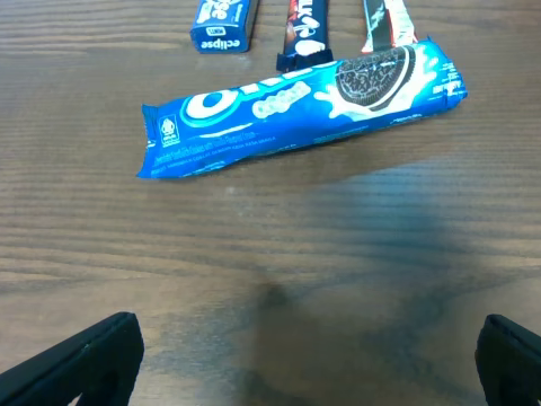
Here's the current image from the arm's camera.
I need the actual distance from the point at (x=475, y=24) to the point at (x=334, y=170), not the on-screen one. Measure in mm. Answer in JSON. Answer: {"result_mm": 165}
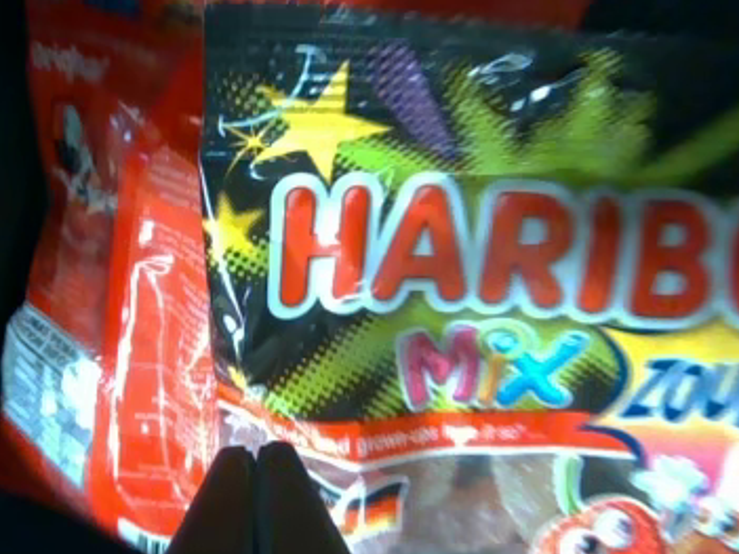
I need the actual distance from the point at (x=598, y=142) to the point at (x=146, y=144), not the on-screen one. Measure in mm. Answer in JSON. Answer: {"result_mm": 80}
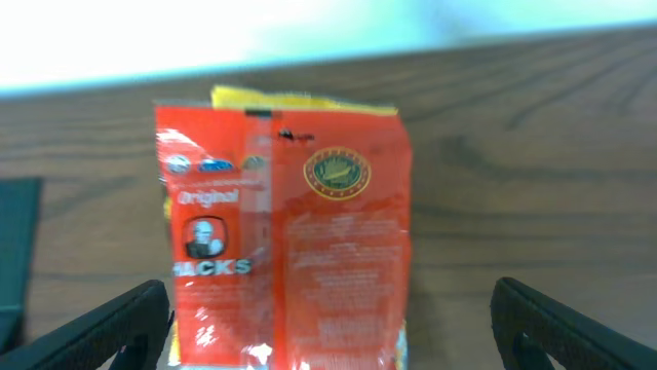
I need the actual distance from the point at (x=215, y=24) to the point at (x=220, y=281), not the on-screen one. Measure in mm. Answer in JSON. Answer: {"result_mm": 176}
